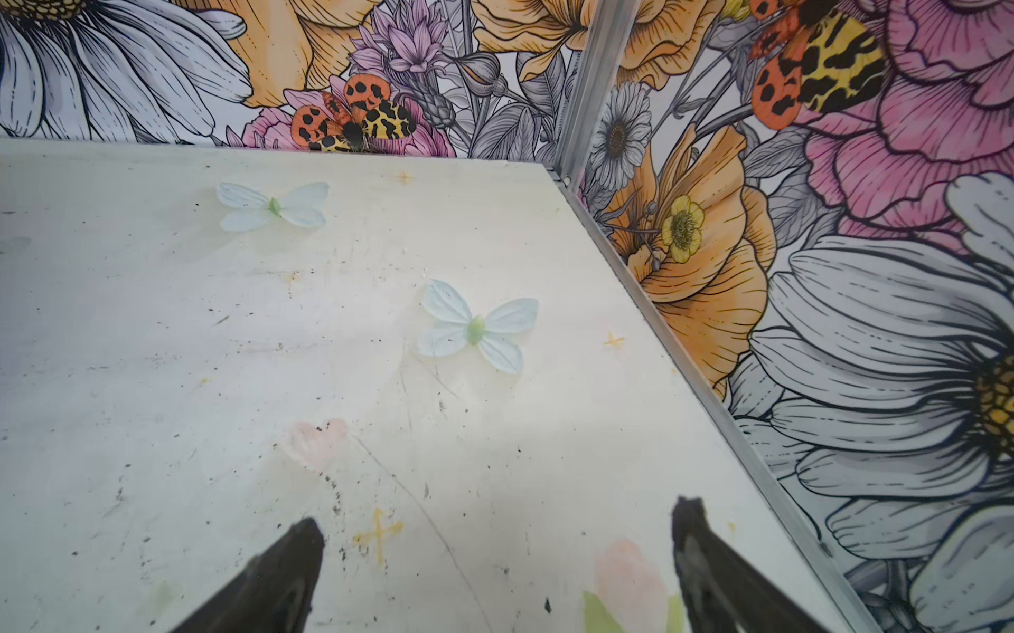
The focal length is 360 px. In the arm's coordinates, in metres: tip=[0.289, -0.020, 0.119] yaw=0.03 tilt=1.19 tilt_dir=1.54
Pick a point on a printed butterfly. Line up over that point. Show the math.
Printed butterfly: pixel (825, 73)
Spot straight below the gripper: (459, 597)
Error right in the picture ~ 0.229 m
Error up in the picture ~ 0.271 m
Picture right, in the arm's axes = (cos(yaw), sin(yaw)) = (cos(0.03), sin(0.03)) = (1.000, 0.030)
Picture up, in the arm's axes = (-sin(yaw), cos(yaw)) = (-0.030, 1.000)
Move = error right * picture right + error up * picture up = 0.229 * (1.000, 0.030) + 0.271 * (-0.030, 1.000) = (0.221, 0.278) m
New position = tip + move = (0.289, -0.020) + (0.221, 0.278) = (0.510, 0.258) m
Length of the move = sqrt(0.221**2 + 0.278**2) = 0.355 m
Lined up before the move (within 0.02 m)? 0.355 >= 0.02, so no
